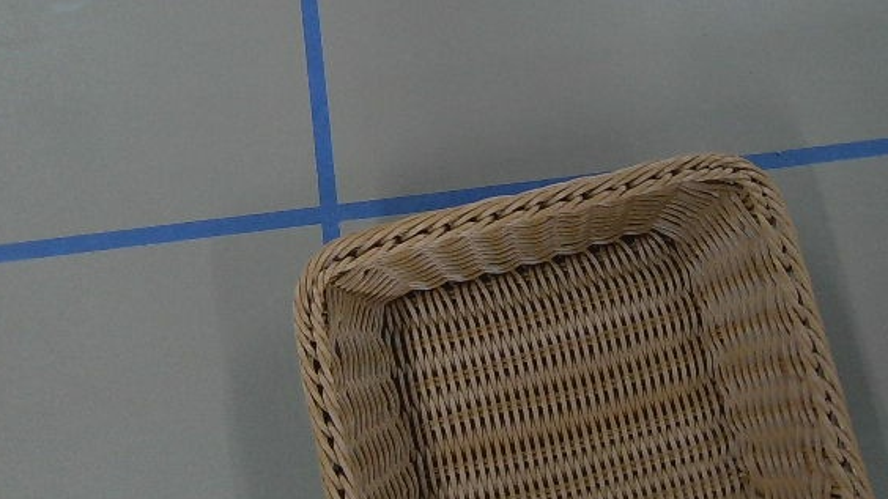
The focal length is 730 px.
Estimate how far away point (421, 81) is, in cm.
44.5
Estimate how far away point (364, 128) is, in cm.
43.8
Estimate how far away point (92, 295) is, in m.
0.412
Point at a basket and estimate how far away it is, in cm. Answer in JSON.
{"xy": [586, 402], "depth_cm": 39.5}
